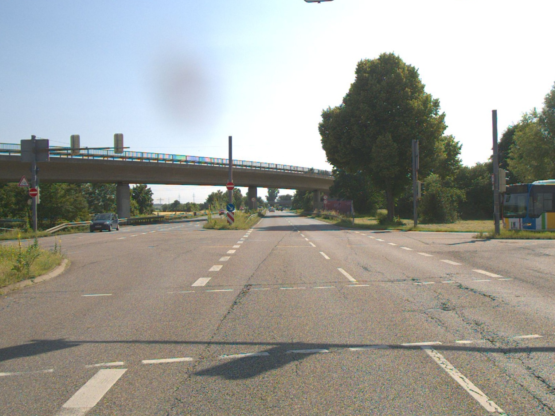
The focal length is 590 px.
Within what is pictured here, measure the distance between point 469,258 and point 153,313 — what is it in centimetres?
1201

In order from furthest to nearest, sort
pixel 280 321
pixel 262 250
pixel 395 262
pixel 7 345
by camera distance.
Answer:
pixel 262 250, pixel 395 262, pixel 280 321, pixel 7 345

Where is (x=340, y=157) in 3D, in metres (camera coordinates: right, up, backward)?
(5.66, 4.29, -52.24)

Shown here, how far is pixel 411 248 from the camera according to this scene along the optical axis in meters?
22.5

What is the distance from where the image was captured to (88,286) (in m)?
11.6

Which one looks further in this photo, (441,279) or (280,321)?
(441,279)

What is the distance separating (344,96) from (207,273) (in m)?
45.0

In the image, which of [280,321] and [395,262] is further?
[395,262]

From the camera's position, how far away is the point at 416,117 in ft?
165

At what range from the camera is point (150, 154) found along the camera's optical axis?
69.6 m

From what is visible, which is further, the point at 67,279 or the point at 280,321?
the point at 67,279

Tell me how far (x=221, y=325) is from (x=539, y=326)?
4.18 m

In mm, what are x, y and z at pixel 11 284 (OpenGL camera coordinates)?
(-5010, -1376, -11228)

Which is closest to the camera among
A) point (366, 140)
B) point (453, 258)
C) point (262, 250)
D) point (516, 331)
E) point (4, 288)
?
point (516, 331)

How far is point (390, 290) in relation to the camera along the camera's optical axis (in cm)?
1099

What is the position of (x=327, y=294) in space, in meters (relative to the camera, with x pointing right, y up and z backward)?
(0.90, -1.49, -10.66)

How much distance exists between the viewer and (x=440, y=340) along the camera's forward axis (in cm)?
682

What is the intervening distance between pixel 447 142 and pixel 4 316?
47.9m

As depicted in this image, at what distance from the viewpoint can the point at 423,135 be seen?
168ft

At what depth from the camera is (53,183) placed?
6713 centimetres

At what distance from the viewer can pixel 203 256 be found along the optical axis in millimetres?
18904

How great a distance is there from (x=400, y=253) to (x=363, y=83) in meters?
34.5

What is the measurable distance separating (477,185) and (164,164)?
133 ft
